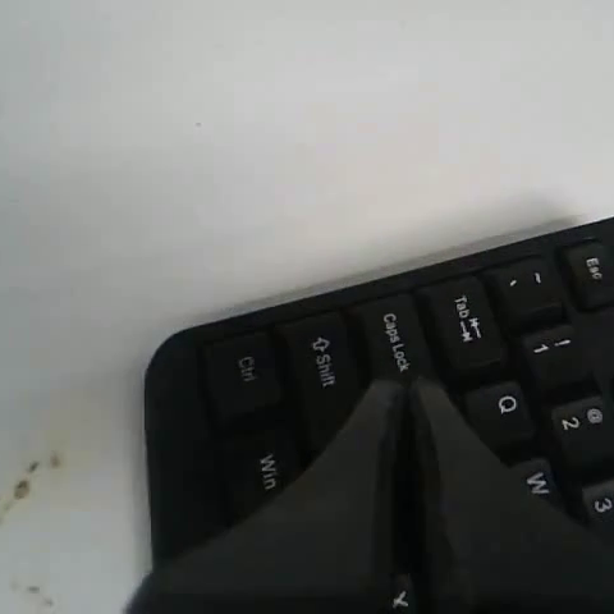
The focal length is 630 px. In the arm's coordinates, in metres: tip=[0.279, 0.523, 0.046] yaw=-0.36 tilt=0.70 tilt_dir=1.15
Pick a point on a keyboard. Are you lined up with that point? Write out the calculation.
Keyboard: at (590, 424)
Where the gripper would land if lowered vertically: (390, 471)
Gap right in the image: about 0.047 m
Gap up in the image: about 0.010 m
Image right, in the arm's axes = (cos(yaw), sin(yaw)) = (cos(-0.36), sin(-0.36)) = (0.936, -0.352)
Image up, in the arm's axes = (-sin(yaw), cos(yaw)) = (0.352, 0.936)
Move = gap right * image right + gap up * image up = 0.047 * (0.936, -0.352) + 0.010 * (0.352, 0.936) = (0.048, -0.007) m
Target = tip + move = (0.279, 0.523) + (0.048, -0.007) = (0.327, 0.516) m
Length of the move = sqrt(0.048^2 + (-0.007)^2) = 0.049 m
Lined up (within 0.02 m)? 0.049 >= 0.02, so no
